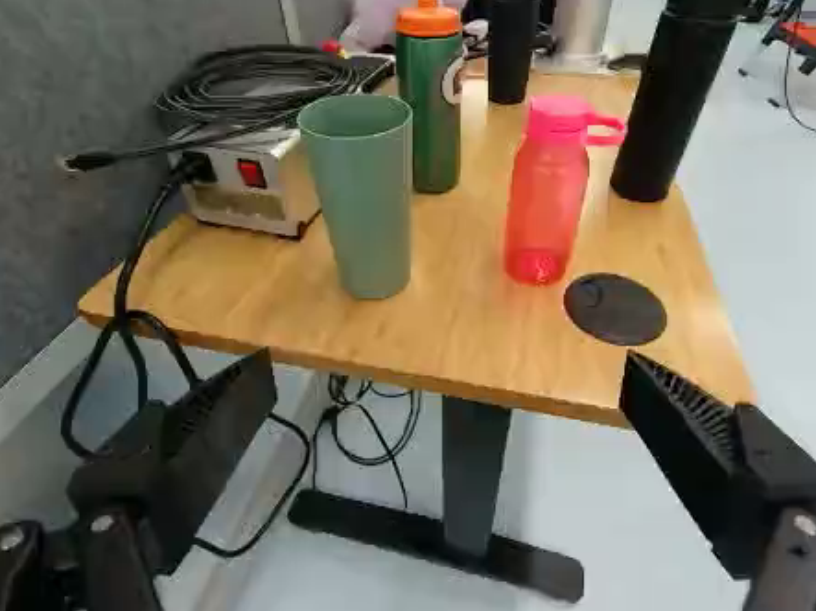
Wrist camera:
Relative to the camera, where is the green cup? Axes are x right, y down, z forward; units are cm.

[-6.6, -0.8, 37.7]

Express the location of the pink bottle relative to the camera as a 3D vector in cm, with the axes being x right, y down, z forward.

[8.2, -6.7, 36.2]

